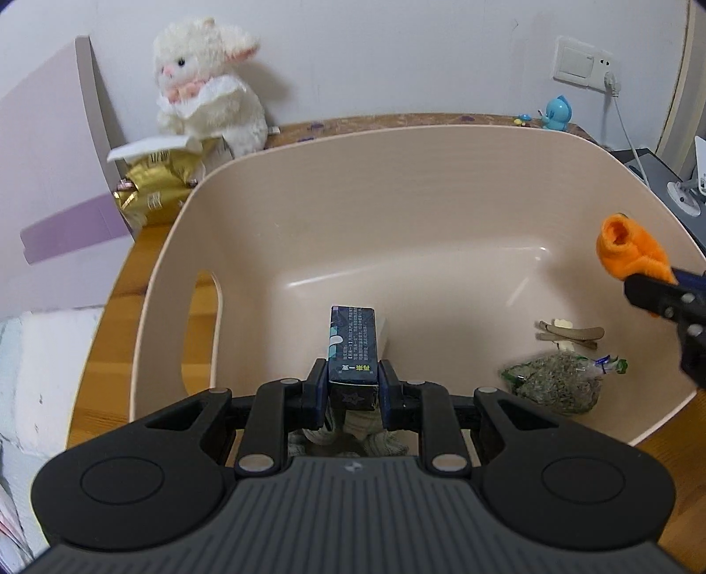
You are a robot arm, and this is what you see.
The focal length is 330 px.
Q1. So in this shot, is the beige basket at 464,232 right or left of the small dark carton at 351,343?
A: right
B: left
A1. A: right

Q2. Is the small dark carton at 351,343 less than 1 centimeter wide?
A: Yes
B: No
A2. B: No

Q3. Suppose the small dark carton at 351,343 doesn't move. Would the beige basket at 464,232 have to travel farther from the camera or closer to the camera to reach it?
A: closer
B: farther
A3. A: closer

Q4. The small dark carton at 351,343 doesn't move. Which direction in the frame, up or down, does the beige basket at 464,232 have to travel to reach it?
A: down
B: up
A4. A: down

